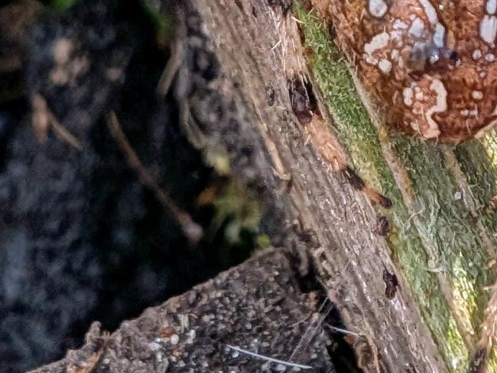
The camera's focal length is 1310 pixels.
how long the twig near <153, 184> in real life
0.011 meters.
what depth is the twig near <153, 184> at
The twig near <153, 184> sits about 0.089 meters away.
